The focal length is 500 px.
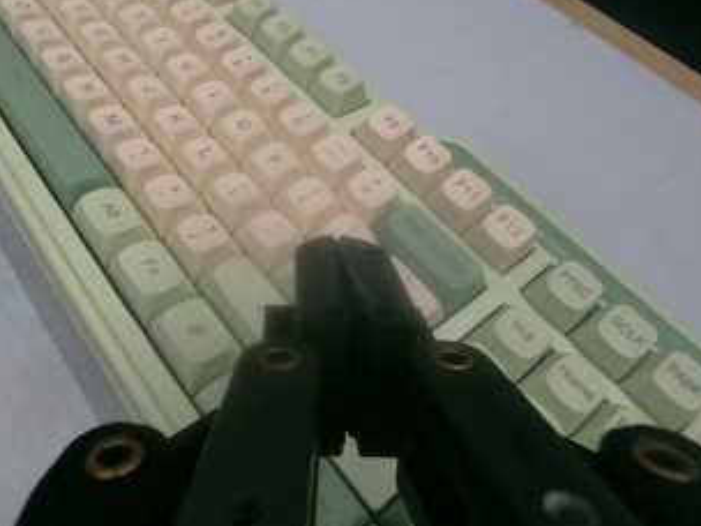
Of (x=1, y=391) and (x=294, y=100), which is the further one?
(x=294, y=100)

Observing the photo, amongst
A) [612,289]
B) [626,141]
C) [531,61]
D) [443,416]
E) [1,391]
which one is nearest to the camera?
[443,416]

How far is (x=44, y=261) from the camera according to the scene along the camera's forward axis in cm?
14.2

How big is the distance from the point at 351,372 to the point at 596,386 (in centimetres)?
9.5

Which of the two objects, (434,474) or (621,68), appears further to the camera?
(621,68)

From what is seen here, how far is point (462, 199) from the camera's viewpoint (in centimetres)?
17.3

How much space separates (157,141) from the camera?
0.548ft

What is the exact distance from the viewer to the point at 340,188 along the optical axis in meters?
0.170

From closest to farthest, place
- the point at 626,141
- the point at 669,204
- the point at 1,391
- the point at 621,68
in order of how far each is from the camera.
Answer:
1. the point at 1,391
2. the point at 669,204
3. the point at 626,141
4. the point at 621,68

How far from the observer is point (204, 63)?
19.2 centimetres

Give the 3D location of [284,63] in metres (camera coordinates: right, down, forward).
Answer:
(-0.027, -0.081, 0.201)

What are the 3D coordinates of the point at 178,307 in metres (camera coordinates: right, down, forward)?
(-0.046, 0.012, 0.130)

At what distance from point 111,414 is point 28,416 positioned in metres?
0.022

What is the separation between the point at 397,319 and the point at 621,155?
26.3 centimetres

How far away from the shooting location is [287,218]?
163mm

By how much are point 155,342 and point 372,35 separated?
9.38 inches

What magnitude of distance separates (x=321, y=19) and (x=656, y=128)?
0.686 feet

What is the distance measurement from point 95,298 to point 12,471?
0.049m

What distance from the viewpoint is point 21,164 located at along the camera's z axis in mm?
151

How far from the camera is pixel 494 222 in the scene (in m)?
0.169

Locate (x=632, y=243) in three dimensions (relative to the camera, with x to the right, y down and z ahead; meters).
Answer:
(0.131, -0.009, 0.248)

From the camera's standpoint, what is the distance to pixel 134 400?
12.3cm
